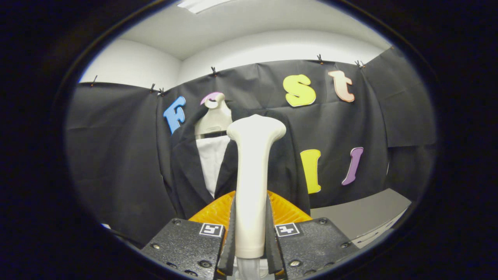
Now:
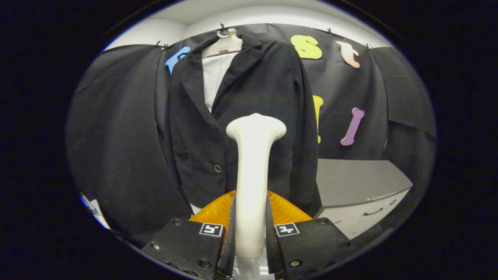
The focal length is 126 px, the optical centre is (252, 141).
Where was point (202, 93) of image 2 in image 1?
[202, 180]
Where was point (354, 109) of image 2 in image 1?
[352, 150]
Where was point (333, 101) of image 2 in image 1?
[331, 149]
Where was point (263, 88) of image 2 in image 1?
hidden
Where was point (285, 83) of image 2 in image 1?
[278, 173]
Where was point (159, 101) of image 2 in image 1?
[163, 155]
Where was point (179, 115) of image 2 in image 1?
[187, 195]
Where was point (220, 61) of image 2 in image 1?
[214, 147]
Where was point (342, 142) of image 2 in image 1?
[343, 183]
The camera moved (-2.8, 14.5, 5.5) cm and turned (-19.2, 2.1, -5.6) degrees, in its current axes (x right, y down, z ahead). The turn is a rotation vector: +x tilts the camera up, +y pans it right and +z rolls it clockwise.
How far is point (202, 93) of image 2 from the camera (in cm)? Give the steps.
In image 1: (202, 180)
Lens distortion: too large to triangulate
Estimated depth ≈ 27.6 cm
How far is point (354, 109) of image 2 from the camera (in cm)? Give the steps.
In image 1: (352, 150)
Lens distortion: too large to triangulate
Estimated depth ≈ 55.8 cm
